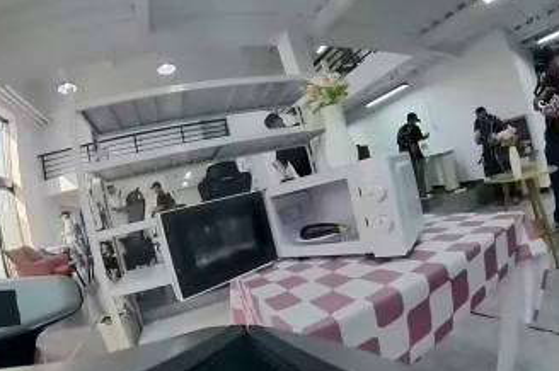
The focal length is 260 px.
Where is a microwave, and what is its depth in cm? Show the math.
Pixel: (220, 240)
Edges: (208, 202), (226, 284)
Apparent size = √((226 - 208)² + (284 - 202)²) = 84 px
Real size ≈ 24.2 cm
Depth = focal length · real size / apparent size = 260 · 24.2 / 84 = 74.9 cm
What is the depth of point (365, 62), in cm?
408.7
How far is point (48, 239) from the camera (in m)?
5.104
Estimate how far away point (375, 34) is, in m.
2.833
